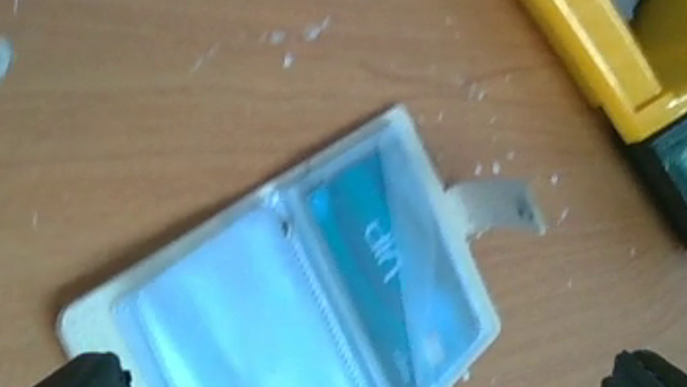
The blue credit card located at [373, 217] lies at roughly 27.9 centimeters from the camera.
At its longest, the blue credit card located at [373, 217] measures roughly 8.6 centimeters.
